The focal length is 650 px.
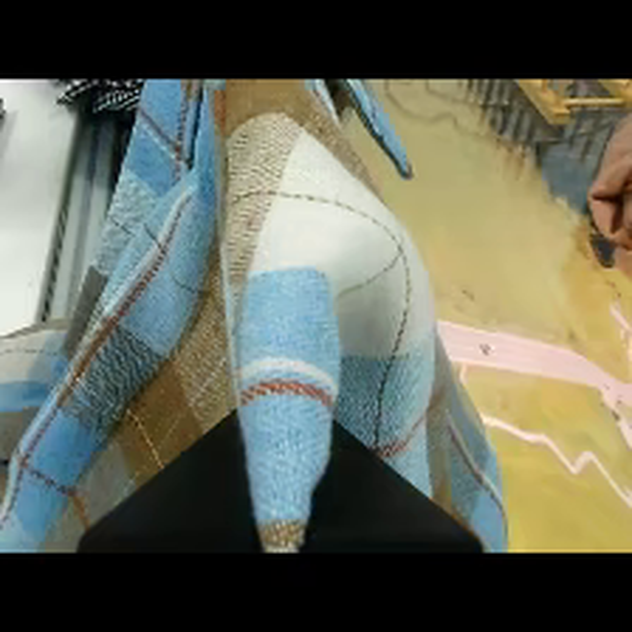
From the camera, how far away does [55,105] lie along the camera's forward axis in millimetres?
754

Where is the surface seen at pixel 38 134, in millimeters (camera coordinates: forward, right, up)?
(704, -256, 234)

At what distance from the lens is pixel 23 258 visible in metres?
0.55

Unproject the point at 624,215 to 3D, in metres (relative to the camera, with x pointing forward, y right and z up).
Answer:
(0.593, 0.320, 0.122)

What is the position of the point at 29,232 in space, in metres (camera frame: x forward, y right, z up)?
(0.573, -0.216, 0.104)

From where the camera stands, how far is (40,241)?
56.5 centimetres

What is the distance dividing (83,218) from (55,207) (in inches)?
1.21

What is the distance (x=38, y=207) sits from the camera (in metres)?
0.60

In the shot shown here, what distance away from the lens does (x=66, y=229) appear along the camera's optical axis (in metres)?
0.58

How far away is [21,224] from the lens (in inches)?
22.90

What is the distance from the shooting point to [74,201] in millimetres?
618

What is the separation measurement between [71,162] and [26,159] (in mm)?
45

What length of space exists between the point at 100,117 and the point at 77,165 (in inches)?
4.46

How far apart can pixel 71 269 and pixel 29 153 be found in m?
0.21

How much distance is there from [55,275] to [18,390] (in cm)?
16.0

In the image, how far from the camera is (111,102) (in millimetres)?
746

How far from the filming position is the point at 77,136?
710mm

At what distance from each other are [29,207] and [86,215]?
5.3cm
